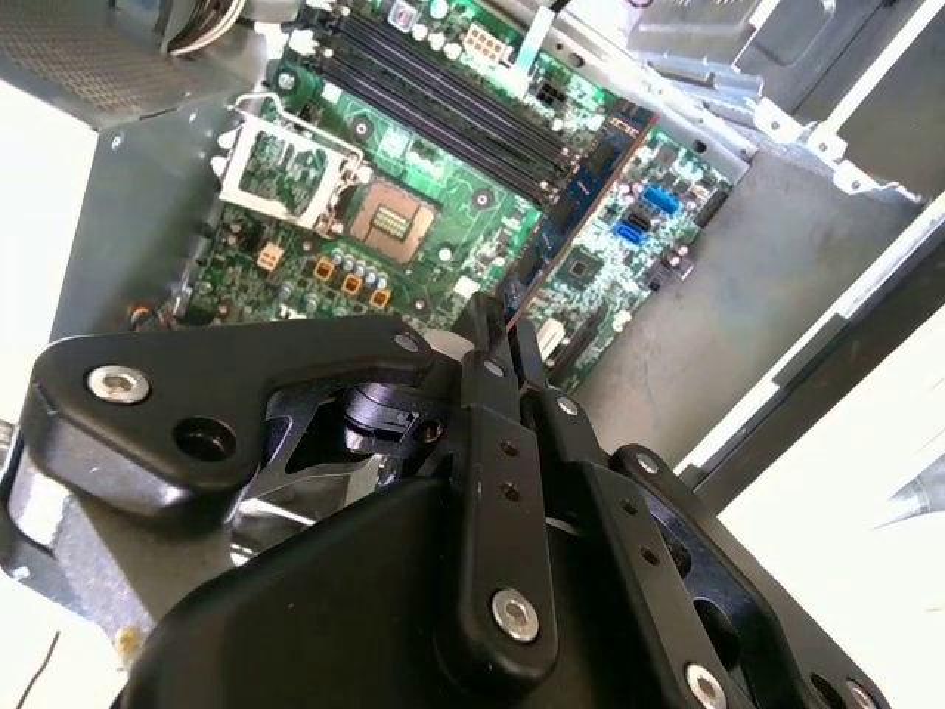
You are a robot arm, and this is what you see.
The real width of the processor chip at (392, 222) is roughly 1.5 inches.
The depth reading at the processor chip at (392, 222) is 13.2 inches.
